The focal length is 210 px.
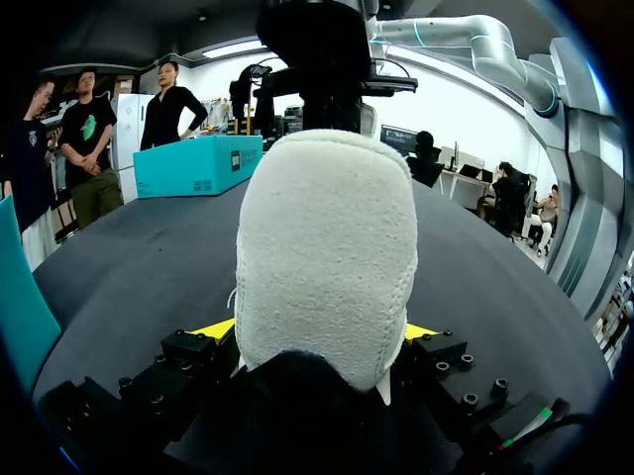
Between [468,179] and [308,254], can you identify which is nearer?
[308,254]

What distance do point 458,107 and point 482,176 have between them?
1.235 meters

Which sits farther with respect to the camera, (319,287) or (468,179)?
(468,179)

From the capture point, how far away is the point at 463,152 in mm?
2616

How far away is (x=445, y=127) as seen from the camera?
251.7 centimetres

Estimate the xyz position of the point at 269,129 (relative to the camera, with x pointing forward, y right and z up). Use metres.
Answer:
(2.066, -0.510, 1.271)

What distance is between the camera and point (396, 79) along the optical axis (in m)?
0.114

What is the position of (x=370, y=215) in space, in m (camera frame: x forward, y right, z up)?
(0.056, 0.015, 0.007)

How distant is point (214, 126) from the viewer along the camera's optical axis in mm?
2736

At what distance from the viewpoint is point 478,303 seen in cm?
15.7

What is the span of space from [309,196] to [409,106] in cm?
348.6

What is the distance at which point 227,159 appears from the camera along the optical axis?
450 mm

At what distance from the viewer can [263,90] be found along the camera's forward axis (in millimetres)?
141

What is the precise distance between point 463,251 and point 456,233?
80mm

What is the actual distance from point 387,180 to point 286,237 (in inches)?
1.31

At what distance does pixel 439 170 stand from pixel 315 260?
7.278 feet

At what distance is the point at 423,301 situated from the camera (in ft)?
0.544

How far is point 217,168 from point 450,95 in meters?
3.784

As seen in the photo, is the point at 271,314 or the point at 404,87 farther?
the point at 404,87

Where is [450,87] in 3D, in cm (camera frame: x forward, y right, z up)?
(218.6, 222.8, 256.3)

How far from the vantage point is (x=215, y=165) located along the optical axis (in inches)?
15.93

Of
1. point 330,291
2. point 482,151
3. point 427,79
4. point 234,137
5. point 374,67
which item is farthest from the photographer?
point 482,151

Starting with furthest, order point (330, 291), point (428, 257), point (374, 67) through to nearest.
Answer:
point (428, 257) > point (374, 67) > point (330, 291)
